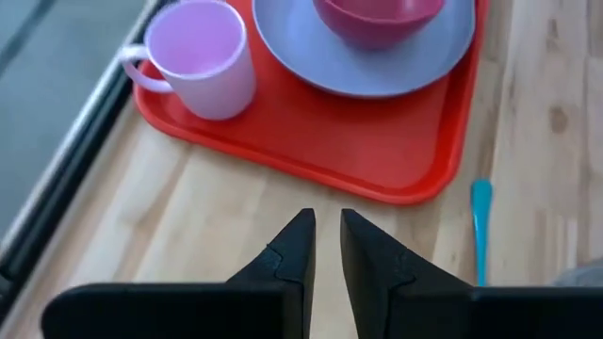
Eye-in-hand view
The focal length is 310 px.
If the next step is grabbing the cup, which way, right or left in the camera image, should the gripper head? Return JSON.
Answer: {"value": "left"}
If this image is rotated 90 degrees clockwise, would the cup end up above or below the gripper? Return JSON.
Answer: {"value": "above"}
